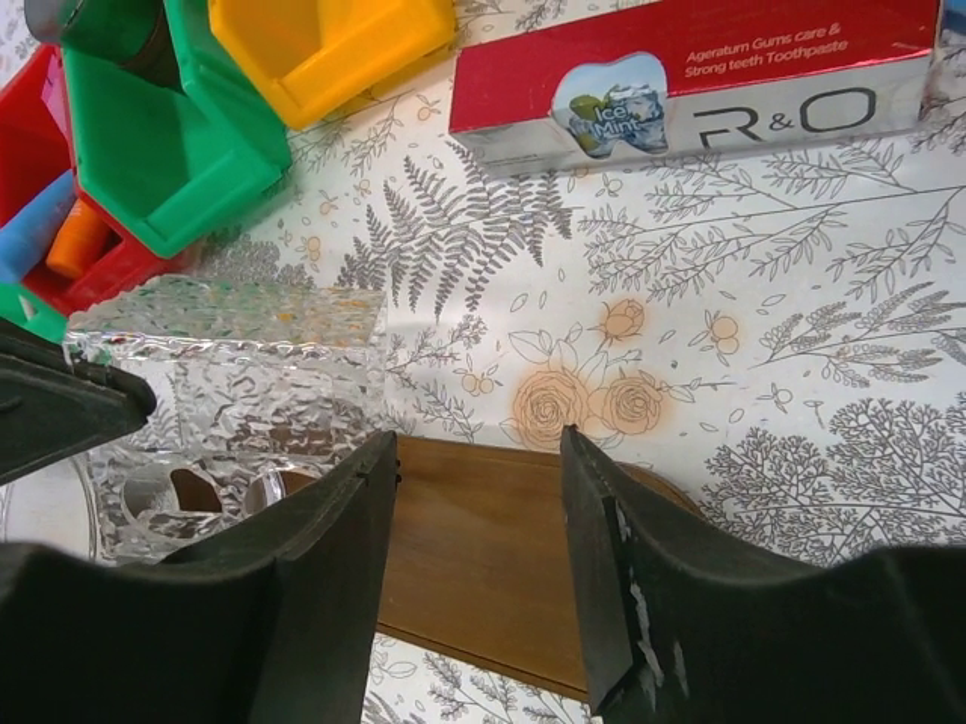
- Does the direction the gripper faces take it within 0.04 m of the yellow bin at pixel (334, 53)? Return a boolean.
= False
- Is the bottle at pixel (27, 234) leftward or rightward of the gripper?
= left
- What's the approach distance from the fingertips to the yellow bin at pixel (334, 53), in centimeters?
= 25.7
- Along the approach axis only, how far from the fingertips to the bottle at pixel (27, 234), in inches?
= 10.5
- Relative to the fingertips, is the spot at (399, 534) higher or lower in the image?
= Lower
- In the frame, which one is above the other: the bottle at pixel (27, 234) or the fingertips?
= The bottle at pixel (27, 234)
